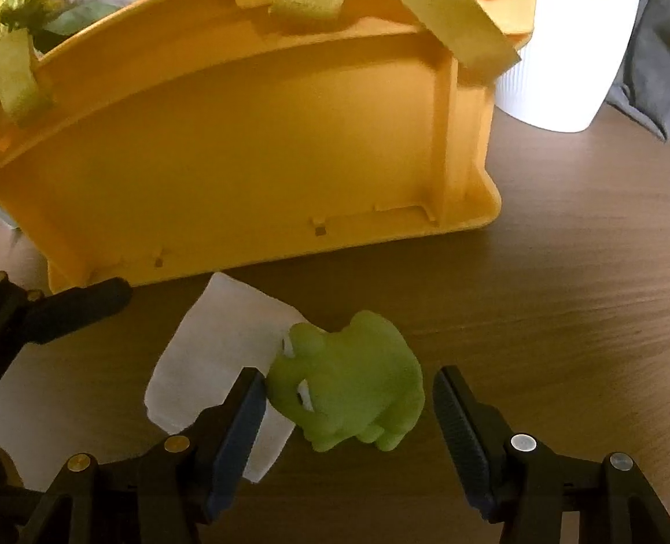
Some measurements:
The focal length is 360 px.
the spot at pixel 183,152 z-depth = 5.3 inches
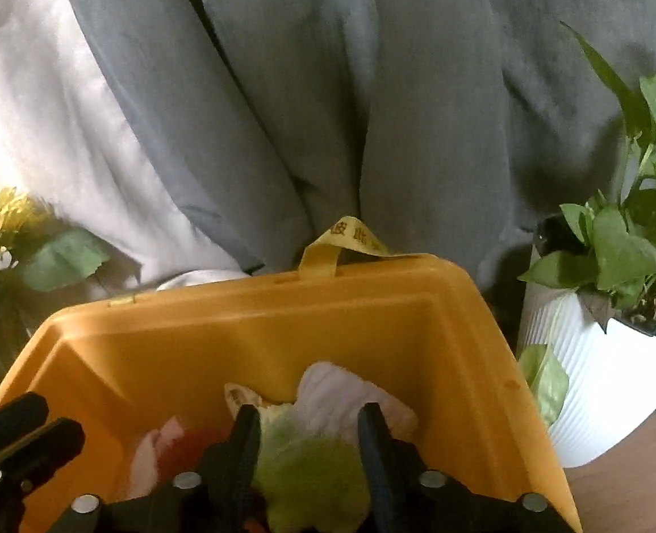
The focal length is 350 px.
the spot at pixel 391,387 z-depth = 8.8 inches
